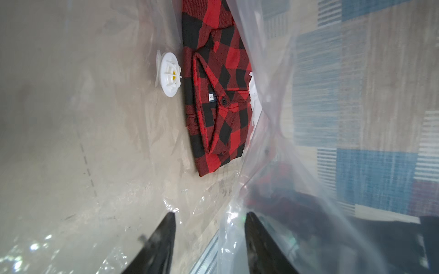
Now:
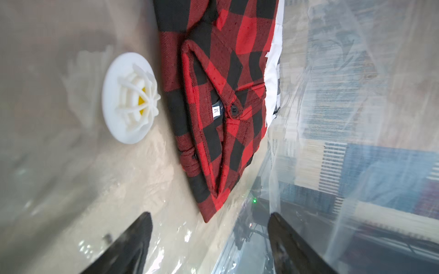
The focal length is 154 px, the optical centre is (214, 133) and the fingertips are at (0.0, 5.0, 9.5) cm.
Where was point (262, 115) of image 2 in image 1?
[248, 115]
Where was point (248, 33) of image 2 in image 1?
[234, 57]
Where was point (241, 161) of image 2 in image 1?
[229, 141]
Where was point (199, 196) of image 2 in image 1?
[197, 153]
